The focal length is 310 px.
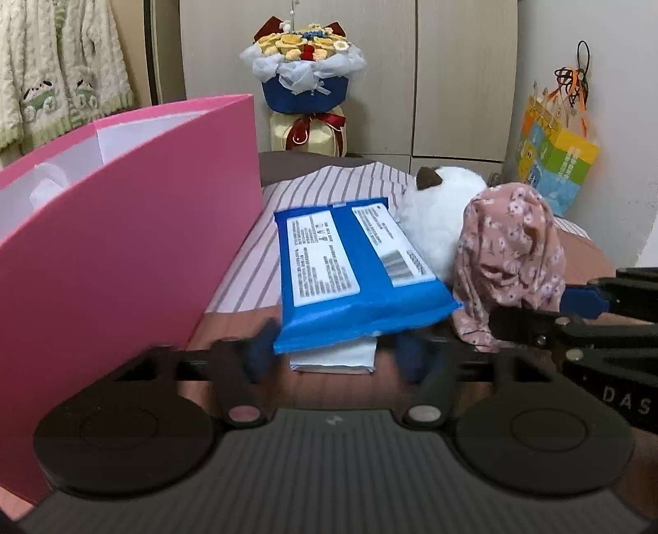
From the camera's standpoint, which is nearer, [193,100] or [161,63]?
[193,100]

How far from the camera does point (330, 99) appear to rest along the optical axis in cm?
62.5

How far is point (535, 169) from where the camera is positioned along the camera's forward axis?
56.5cm

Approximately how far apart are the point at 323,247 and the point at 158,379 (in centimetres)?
11.5

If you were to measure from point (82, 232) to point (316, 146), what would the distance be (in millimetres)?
671

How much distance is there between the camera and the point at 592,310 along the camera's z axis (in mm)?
124

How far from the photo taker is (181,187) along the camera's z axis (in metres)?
0.142

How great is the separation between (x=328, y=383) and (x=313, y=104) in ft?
2.036

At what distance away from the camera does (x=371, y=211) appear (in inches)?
7.70

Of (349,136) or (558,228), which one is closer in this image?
(558,228)

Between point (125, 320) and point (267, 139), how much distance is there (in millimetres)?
876

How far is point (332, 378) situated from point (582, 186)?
0.717 metres

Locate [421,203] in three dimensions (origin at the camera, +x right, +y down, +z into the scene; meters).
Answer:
(0.055, -0.031, 0.181)

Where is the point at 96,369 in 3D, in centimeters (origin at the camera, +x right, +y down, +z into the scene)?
(-8.8, 4.3, 8.3)

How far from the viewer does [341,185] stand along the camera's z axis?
1.028 ft

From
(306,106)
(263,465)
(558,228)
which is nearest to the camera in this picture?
(263,465)

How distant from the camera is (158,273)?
0.418ft

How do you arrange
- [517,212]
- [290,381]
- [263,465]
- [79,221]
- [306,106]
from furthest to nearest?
[306,106], [290,381], [517,212], [79,221], [263,465]

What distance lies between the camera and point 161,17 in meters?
0.735

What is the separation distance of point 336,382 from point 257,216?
0.176 meters

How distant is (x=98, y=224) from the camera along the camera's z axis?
86 millimetres

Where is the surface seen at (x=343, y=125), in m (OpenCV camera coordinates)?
(0.027, -0.310, 0.695)

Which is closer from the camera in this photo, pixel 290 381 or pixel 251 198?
pixel 290 381
